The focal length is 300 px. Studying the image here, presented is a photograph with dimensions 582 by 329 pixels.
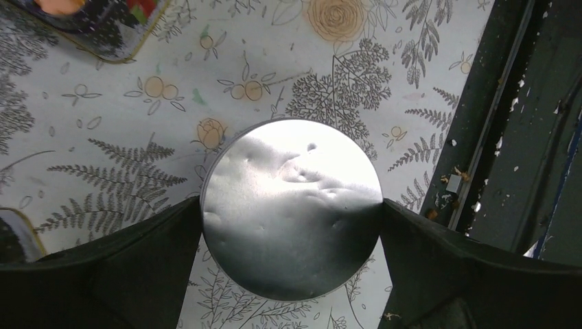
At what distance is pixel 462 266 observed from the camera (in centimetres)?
7.4

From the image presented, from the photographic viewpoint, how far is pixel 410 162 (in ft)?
0.69

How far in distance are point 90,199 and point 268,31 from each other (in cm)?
15.2

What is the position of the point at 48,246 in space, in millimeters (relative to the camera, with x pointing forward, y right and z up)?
(173, -144, -47)

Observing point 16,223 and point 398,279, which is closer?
point 398,279

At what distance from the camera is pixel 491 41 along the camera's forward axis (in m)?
0.22

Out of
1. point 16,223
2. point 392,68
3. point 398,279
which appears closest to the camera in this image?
point 398,279

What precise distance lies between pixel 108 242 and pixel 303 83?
5.79 inches

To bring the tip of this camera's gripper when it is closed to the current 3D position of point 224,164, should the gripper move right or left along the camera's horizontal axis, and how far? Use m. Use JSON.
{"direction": "left", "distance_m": 0.026}

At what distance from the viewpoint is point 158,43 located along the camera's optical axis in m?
0.18

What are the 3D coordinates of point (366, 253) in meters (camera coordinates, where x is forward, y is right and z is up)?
(0.135, 0.034, -0.039)

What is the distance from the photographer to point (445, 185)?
0.23 metres

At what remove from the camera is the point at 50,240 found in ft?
0.57

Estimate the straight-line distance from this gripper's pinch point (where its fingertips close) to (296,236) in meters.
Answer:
0.02

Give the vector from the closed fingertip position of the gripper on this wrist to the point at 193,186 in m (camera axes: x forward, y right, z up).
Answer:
(0.036, -0.060, 0.007)

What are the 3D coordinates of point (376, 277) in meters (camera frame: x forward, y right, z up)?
(0.206, 0.059, -0.077)

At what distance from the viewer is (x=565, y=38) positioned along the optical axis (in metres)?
0.23

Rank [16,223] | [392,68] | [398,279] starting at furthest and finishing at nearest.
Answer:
[392,68] > [16,223] > [398,279]

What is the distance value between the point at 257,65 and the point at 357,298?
17.1 centimetres

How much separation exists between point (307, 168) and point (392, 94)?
4.46 inches

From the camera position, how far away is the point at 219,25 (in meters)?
0.19

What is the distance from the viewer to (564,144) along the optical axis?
0.748ft

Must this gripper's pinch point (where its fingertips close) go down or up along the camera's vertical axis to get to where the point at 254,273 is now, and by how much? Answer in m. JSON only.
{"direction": "down", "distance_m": 0.027}

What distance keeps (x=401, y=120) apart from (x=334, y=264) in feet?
0.40

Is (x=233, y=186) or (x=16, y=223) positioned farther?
(x=16, y=223)

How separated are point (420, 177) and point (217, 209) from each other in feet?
0.49

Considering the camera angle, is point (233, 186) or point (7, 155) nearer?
point (233, 186)
